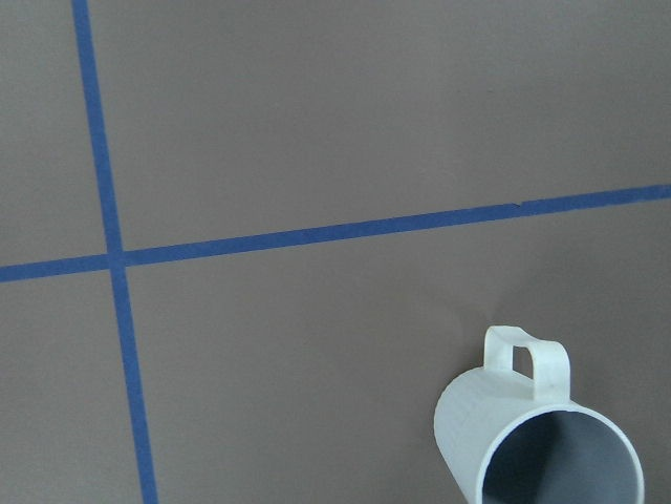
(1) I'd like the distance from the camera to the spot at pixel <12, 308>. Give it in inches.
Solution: ~12.4 in
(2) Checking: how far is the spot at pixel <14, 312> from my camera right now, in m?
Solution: ~0.314 m
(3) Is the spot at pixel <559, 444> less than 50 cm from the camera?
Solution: Yep
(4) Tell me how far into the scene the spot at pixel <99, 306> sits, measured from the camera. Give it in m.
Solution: ~0.316 m
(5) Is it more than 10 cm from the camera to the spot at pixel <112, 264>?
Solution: Yep
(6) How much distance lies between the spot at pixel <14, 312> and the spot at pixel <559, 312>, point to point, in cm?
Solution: ~35.8 cm
